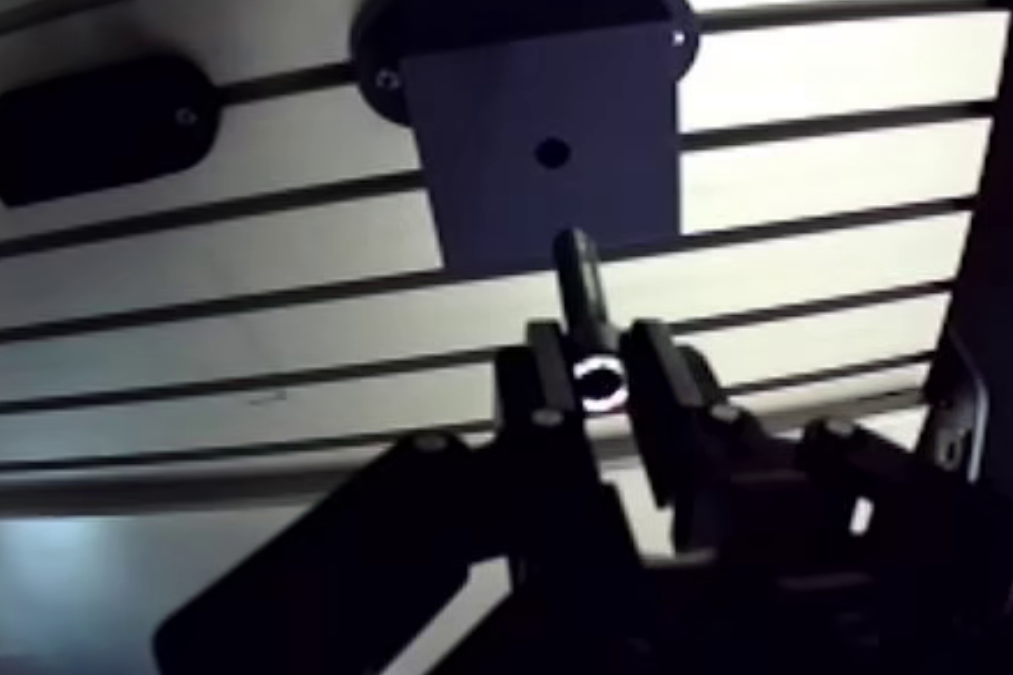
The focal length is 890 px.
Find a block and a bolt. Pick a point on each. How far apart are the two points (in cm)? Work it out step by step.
Block: at (507, 75), depth ≈ 23.2 cm
Bolt: at (579, 280), depth ≈ 19.2 cm
Offset in the image plane ≈ 5.5 cm
Depth offset = 23.2 - 19.2 = 4.0 cm
Distance = sqrt(offset in the image plane^2 + depth offset^2) = sqrt(5.5^2 + 4.0^2) = 6.8 cm
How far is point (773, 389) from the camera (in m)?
0.425
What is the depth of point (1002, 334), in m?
1.792
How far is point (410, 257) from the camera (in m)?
0.364
